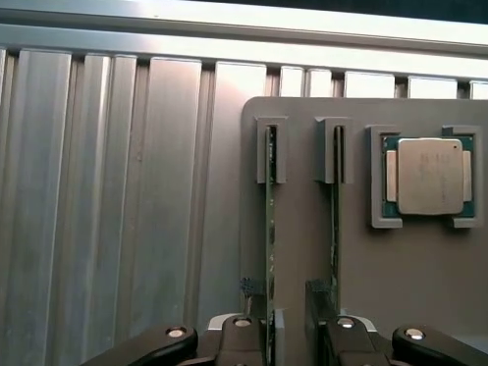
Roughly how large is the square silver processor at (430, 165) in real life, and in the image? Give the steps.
True size ≈ 4.2 cm
Opposite edges: (430, 138), (430, 214)
Size in the image = 214 - 138 = 76 px
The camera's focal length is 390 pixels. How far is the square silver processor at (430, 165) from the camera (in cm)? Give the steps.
Depth = focal length × true size / size in the image = 390 × 4.2 / 76 = 21.6 cm
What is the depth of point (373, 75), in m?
0.241
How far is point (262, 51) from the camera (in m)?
0.239
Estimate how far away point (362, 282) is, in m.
0.226
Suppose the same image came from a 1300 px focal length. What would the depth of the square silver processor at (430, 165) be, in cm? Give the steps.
Depth = focal length × true size / size in the image = 1300 × 4.2 / 76 = 71.8 cm
